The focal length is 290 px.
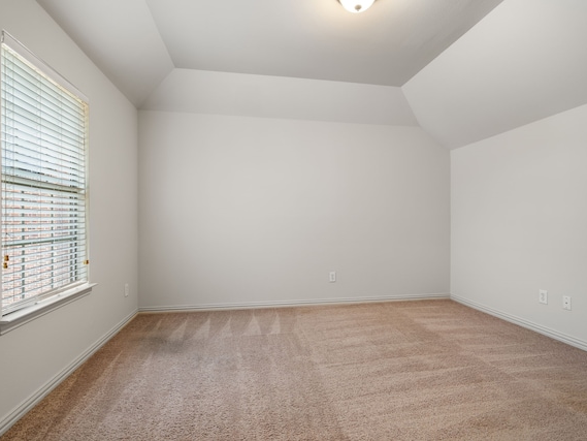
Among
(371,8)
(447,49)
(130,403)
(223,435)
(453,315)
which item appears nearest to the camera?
(223,435)

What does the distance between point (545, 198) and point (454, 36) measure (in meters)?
1.72

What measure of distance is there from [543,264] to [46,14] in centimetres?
436

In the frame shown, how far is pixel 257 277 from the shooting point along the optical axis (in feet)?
11.8

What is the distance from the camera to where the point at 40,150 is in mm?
1835

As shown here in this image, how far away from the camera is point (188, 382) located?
1998 mm

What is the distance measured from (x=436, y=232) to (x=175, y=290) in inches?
136

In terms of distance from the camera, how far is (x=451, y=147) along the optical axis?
12.9 feet

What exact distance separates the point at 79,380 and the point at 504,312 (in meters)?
3.94

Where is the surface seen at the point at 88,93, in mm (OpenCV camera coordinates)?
(-1588, -983, 2311)

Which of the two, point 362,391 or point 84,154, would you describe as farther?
point 84,154

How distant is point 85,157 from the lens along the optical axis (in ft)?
7.56

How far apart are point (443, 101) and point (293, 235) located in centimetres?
231

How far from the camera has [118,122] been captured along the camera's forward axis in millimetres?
2853

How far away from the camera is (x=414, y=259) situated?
12.9ft

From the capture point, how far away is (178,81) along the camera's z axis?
3.15 metres

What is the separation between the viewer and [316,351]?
246 cm

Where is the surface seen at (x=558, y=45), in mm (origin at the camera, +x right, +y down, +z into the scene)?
(1938, -1272, 2080)

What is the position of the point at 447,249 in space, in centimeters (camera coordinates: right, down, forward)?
(214, 40, 399)

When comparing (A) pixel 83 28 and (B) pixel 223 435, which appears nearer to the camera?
(B) pixel 223 435

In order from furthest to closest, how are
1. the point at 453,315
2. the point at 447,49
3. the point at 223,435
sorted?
the point at 453,315
the point at 447,49
the point at 223,435

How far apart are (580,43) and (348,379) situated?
2.86 meters
